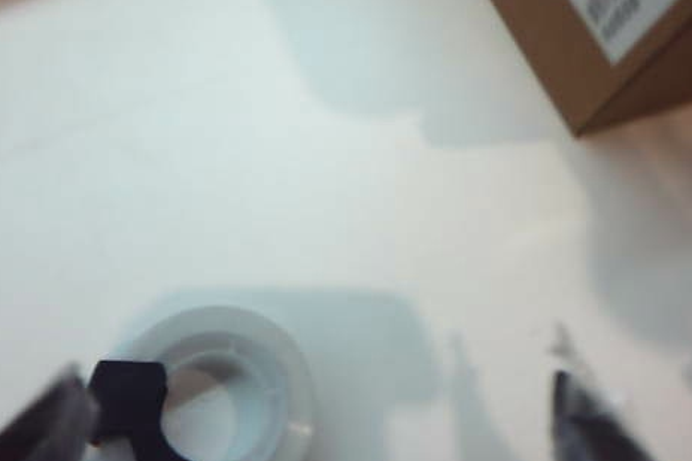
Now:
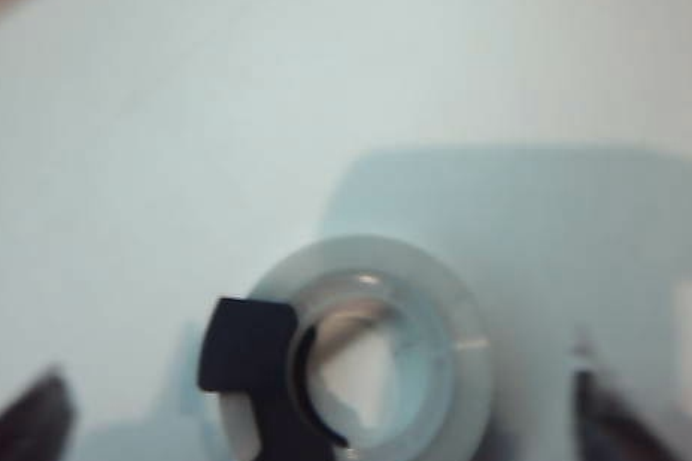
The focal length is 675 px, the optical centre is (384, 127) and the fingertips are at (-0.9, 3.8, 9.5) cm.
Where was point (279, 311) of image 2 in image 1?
[152, 368]
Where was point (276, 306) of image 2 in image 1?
[149, 365]
